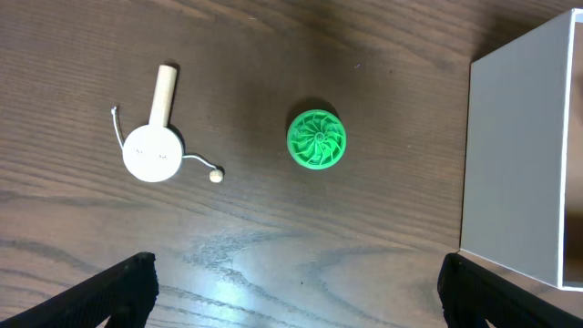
<question>From the wrist camera, does the little rattle drum show up left or right of the gripper?</question>
<answer>left</answer>
<question>How far to the side of the end effector does the green spiral disc lie? I need it in metres.</question>
<answer>right 0.020</answer>
